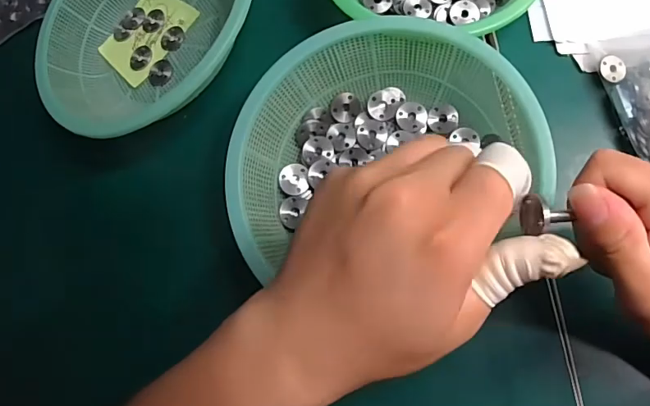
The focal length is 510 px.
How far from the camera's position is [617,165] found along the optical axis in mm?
197

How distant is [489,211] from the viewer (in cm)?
17.8

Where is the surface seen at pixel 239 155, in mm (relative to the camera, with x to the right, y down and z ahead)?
(-52, -27, 297)

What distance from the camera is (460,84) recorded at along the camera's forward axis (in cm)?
32.1

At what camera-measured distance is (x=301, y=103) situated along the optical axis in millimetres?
332

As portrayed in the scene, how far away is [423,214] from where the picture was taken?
0.577ft

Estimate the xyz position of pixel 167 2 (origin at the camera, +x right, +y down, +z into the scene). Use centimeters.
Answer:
(-14.7, -16.5, 39.8)

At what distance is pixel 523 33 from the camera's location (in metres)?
0.342

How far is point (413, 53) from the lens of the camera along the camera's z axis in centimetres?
31.6

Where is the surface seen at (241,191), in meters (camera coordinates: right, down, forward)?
(-0.050, -0.006, 0.296)

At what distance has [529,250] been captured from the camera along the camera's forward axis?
7.30 inches

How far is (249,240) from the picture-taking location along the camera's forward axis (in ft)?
0.943
